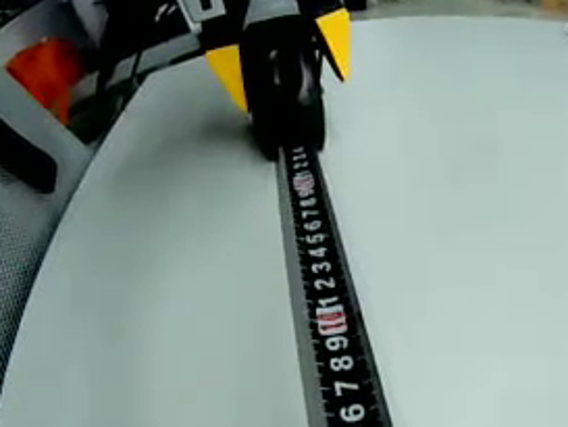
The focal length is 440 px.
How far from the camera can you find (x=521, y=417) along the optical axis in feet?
0.411

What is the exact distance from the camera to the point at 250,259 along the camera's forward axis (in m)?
0.222

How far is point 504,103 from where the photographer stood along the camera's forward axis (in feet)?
1.011

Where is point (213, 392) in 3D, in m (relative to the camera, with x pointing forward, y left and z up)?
(0.165, 0.030, -0.069)

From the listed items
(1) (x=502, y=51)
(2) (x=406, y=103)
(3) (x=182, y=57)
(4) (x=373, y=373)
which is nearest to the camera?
(4) (x=373, y=373)

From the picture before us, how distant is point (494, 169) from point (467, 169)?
0.016 m

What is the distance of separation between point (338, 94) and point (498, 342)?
10.25 inches

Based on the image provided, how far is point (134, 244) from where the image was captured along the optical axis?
260 mm

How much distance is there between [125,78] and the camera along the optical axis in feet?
3.581

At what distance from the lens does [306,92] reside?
275 millimetres

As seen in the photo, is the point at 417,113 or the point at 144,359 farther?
the point at 417,113

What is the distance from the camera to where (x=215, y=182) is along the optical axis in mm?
291

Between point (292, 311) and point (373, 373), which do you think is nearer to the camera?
point (373, 373)

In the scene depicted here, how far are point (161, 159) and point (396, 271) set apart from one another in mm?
226

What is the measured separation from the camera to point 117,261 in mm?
253

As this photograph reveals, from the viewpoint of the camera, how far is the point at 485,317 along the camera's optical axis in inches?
6.40

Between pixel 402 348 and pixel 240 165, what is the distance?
7.15 inches

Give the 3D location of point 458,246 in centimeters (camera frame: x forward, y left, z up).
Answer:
(19.6, -8.1, -1.4)

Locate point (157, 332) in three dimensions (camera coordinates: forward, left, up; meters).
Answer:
(0.199, 0.062, -0.052)

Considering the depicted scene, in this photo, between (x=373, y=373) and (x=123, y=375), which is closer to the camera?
(x=373, y=373)

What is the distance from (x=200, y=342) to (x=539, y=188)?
0.646ft

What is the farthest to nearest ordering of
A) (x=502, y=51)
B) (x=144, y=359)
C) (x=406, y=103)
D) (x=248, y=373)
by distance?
(x=502, y=51), (x=406, y=103), (x=144, y=359), (x=248, y=373)

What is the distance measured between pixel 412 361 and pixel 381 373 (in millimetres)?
13
